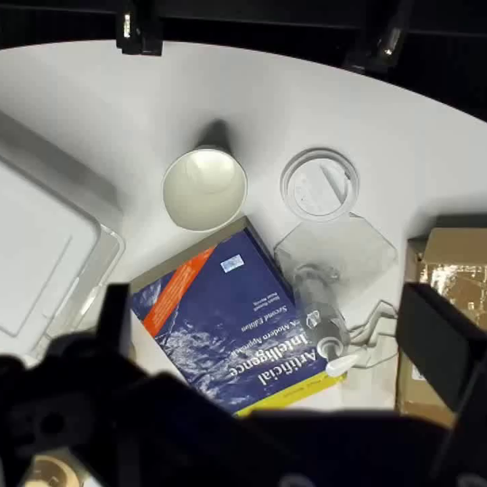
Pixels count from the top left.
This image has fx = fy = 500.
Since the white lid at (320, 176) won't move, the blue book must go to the right in the image to meet it.
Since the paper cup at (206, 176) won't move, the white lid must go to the left in the image to meet it.
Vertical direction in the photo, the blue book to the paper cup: up.
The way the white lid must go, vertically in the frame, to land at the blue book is down.
